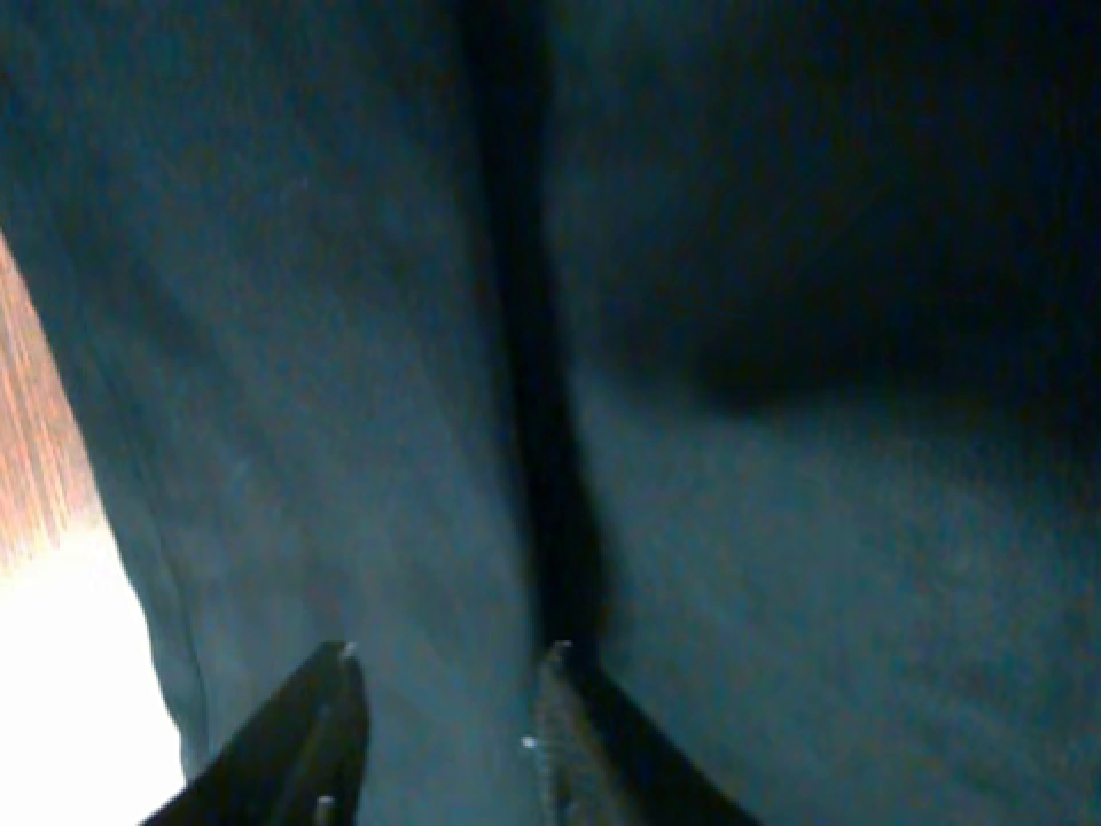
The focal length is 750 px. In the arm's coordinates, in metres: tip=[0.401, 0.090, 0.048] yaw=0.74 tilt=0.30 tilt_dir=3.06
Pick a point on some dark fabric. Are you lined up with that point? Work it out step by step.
Dark fabric: at (849, 214)
Where the gripper would land: (504, 535)
Gap right in the image ≈ 0.055 m
Gap up in the image ≈ 0.060 m
Image right, in the arm's axes = (cos(yaw), sin(yaw)) = (cos(0.74), sin(0.74)) = (0.738, 0.674)
Image up, in the arm's axes = (-sin(yaw), cos(yaw)) = (-0.674, 0.738)
Move = gap right * image right + gap up * image up = 0.055 * (0.738, 0.674) + 0.060 * (-0.674, 0.738) = (0.000, 0.081) m
Target = tip + move = (0.401, 0.090) + (0.000, 0.081) = (0.401, 0.171) m
Distance to move = sqrt(0.000^2 + 0.081^2) = 0.081 m
Lined up (within 0.02 m)? 0.081 >= 0.02, so no
